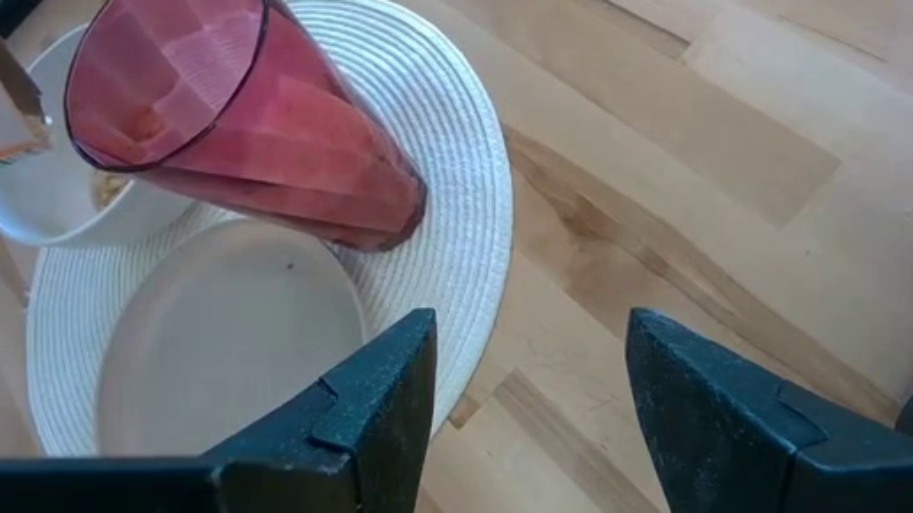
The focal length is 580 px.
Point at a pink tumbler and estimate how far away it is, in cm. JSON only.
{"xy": [204, 137], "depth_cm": 18.4}
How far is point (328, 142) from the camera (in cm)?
23.3
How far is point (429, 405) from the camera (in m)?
0.097
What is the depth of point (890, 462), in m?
0.053
